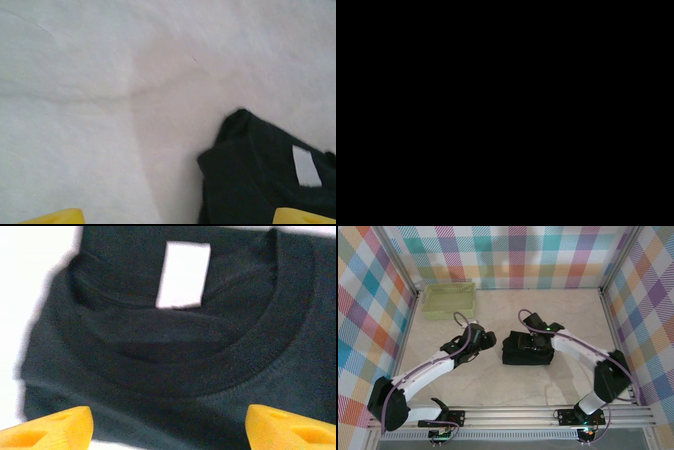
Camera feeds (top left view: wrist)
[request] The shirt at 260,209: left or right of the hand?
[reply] right
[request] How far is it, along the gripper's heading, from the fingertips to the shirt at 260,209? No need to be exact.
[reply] 4 inches
